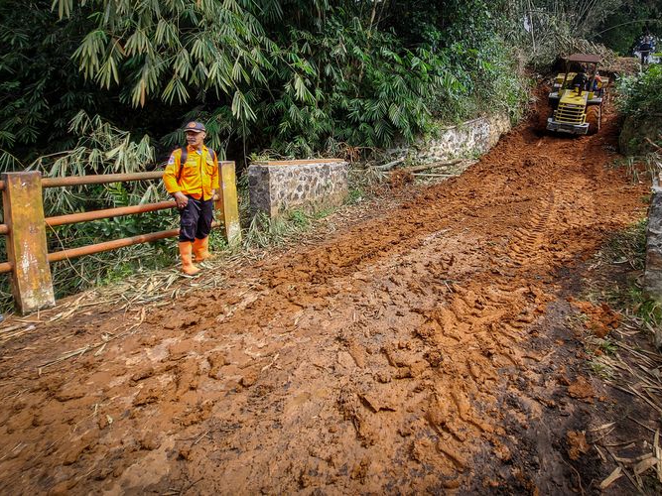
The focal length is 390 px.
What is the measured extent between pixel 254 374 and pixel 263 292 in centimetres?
113

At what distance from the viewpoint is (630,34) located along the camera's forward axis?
16.3 m

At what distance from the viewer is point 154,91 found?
507 cm

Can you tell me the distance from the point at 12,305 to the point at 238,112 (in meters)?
3.24

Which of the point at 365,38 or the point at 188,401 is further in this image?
the point at 365,38

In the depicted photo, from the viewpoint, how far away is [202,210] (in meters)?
3.79

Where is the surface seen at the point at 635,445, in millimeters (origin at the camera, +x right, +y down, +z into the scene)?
(1269, 825, 1604)

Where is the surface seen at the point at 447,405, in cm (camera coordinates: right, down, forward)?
(55, 75, 185)

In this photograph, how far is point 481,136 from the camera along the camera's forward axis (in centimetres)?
910

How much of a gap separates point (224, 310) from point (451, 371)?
1.72 m

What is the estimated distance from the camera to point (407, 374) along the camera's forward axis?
81.9 inches

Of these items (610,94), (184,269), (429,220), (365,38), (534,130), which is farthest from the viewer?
(610,94)

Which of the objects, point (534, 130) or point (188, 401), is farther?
point (534, 130)

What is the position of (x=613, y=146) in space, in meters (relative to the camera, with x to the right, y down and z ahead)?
(5.92, -2.13, 8.06)

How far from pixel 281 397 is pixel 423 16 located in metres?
7.72

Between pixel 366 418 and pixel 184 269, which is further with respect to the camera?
pixel 184 269

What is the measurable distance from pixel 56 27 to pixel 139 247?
3.82 meters

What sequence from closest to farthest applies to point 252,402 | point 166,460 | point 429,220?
point 166,460, point 252,402, point 429,220

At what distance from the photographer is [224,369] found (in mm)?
2243

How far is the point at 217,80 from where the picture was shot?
4632mm

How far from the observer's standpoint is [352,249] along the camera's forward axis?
408 centimetres

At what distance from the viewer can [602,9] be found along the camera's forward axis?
15.0m

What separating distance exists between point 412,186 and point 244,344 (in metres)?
5.02
